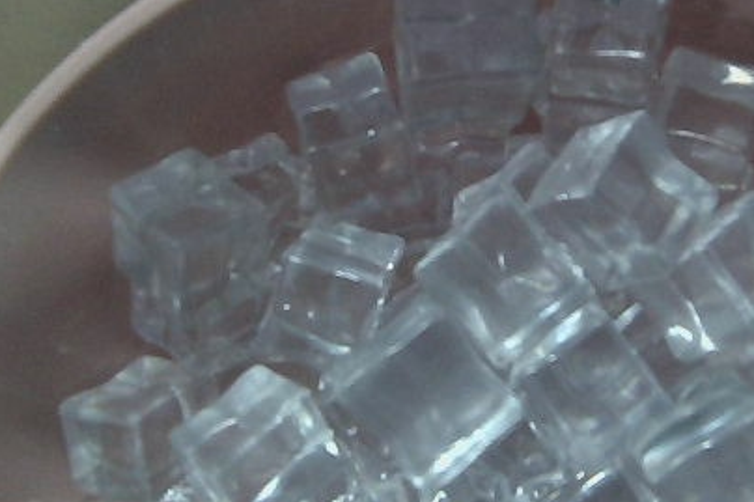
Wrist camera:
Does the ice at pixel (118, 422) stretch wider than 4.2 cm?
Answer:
No
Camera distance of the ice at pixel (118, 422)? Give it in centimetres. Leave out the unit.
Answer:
16.9
